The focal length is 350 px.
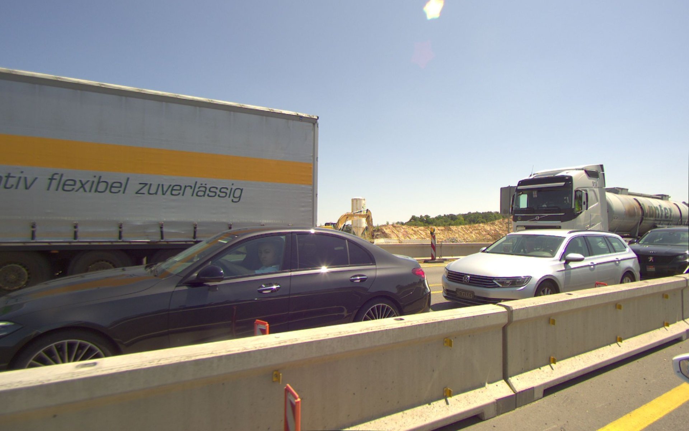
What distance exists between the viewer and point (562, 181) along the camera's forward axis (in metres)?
13.2

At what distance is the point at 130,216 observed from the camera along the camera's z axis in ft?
22.6

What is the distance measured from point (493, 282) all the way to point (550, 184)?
992cm

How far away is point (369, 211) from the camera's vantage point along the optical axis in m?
51.7

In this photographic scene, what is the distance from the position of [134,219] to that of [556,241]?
27.1ft

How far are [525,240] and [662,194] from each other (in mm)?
18853

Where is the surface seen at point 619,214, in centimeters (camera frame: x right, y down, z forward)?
(1196, -17, 1551)

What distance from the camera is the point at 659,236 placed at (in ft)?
35.9

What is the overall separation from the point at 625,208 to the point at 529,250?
475 inches

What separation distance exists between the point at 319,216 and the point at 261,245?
480 centimetres

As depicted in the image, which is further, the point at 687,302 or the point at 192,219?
the point at 192,219

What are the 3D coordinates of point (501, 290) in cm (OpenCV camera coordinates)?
(239, 106, 545)

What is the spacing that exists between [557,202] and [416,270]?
13.5 meters

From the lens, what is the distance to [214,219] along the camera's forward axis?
7.58m

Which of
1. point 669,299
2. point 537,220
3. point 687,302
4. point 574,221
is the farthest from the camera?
point 537,220

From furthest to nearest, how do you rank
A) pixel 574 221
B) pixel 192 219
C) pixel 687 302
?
pixel 574 221 → pixel 192 219 → pixel 687 302

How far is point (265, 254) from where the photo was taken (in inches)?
155

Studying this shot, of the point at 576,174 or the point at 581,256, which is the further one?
the point at 576,174

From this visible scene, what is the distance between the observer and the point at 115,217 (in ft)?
22.3

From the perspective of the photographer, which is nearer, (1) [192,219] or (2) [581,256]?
(2) [581,256]

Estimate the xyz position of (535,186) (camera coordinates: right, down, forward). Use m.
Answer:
(7.44, -1.21, 13.91)

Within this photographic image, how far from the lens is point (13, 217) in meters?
6.14

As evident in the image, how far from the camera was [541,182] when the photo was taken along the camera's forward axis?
14.0m
